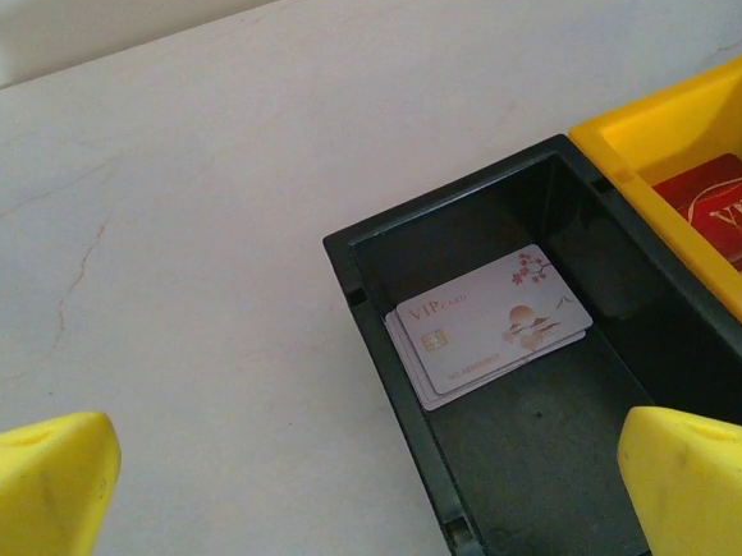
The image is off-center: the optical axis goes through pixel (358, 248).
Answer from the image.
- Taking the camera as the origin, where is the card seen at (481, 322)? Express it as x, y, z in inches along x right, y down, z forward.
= [2.5, 1.5, 10.1]
